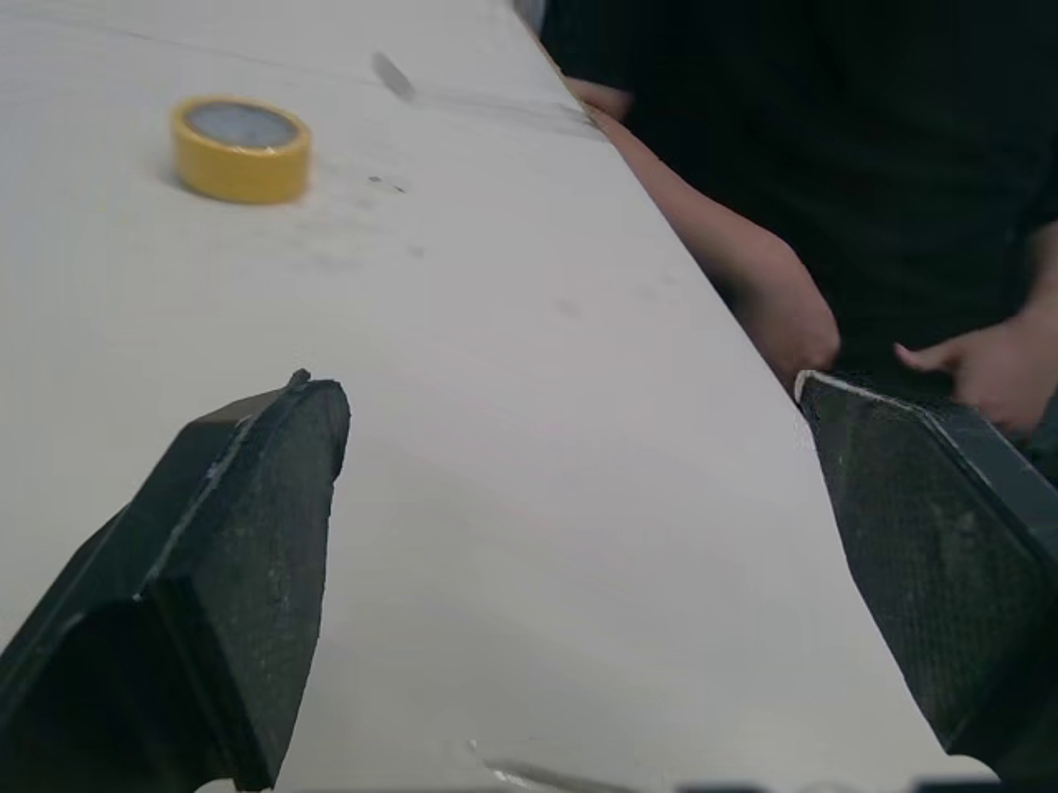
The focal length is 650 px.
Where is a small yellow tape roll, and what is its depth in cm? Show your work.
Position in the image: (240, 147)
Edge pixels: (176, 149), (309, 149)
Apparent size = 309 - 176 = 133 px
Real size: about 5.1 cm
Distance = focal length * real size / apparent size = 650 * 5.1 / 133 = 24.9 cm
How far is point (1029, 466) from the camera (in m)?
0.07
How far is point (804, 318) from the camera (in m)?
0.58
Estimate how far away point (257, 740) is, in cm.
6.4
